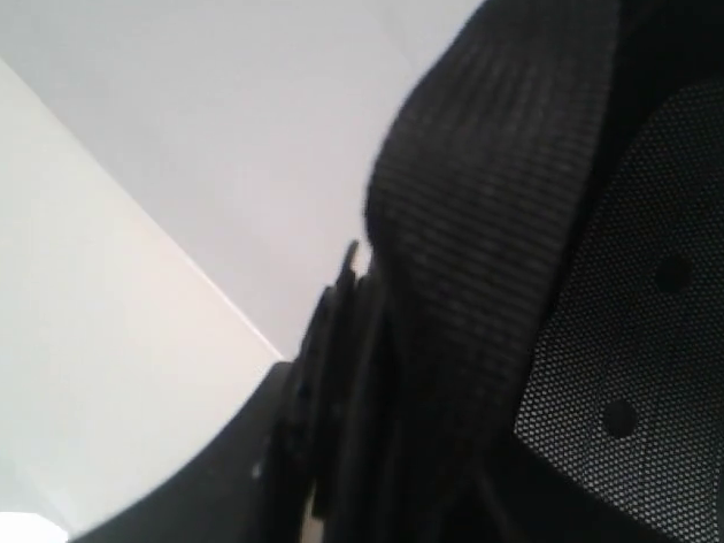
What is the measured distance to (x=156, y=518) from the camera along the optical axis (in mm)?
68

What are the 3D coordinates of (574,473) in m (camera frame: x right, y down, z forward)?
(0.064, 0.061, 0.174)

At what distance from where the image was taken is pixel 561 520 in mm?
66

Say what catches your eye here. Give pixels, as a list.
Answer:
- woven strap (499,227)

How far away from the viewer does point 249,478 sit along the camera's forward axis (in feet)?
0.252

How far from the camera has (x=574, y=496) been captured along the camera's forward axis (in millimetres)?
72

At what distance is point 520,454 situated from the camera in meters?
0.083

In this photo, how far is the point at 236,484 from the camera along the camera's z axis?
75 mm

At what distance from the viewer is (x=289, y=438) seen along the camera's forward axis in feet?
0.311

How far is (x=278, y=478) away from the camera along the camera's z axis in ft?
0.284

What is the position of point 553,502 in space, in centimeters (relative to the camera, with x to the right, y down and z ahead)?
(2.3, 2.8, 7.0)
